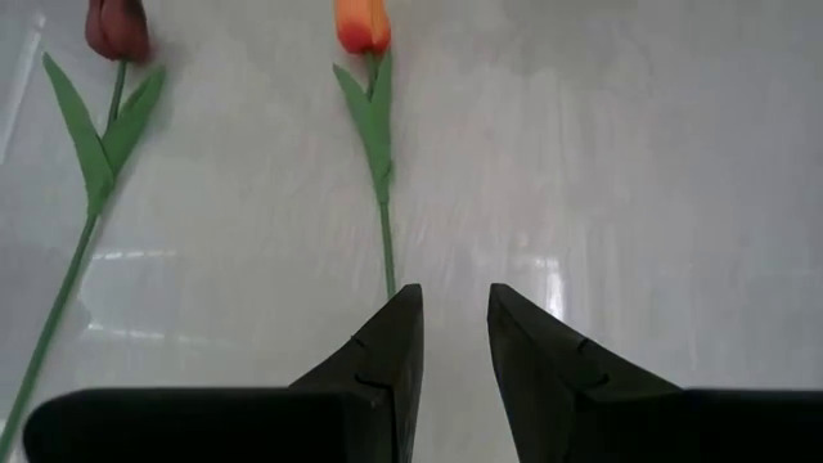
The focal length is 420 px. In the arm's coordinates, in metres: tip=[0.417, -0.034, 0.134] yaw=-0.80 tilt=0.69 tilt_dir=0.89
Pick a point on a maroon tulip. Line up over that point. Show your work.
Maroon tulip: at (116, 30)
Going straight down, the gripper lands at: (459, 342)
Gap right in the image ~ -0.226 m
Gap up in the image ~ 0.205 m
Image right, in the arm's axes = (cos(yaw), sin(yaw)) = (cos(-0.80), sin(-0.80)) = (0.697, -0.717)
Image up, in the arm's axes = (-sin(yaw), cos(yaw)) = (0.717, 0.697)
Move = gap right * image right + gap up * image up = -0.226 * (0.697, -0.717) + 0.205 * (0.717, 0.697) = (-0.011, 0.305) m
New position = tip + move = (0.417, -0.034) + (-0.011, 0.305) = (0.406, 0.271) m
Length of the move = sqrt((-0.011)**2 + 0.305**2) = 0.305 m
Lined up before the move (within 0.02 m)? 0.305 >= 0.02, so no
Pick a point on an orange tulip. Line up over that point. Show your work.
Orange tulip: at (363, 23)
Going straight down, the gripper lands at: (459, 342)
Gap right in the image ~ -0.054 m
Gap up in the image ~ 0.195 m
Image right, in the arm's axes = (cos(yaw), sin(yaw)) = (cos(-0.80), sin(-0.80)) = (0.697, -0.717)
Image up, in the arm's axes = (-sin(yaw), cos(yaw)) = (0.717, 0.697)
Move = gap right * image right + gap up * image up = -0.054 * (0.697, -0.717) + 0.195 * (0.717, 0.697) = (0.102, 0.175) m
New position = tip + move = (0.417, -0.034) + (0.102, 0.175) = (0.519, 0.141) m
Length of the move = sqrt(0.102**2 + 0.175**2) = 0.203 m
Lined up before the move (within 0.02 m)? 0.203 >= 0.02, so no
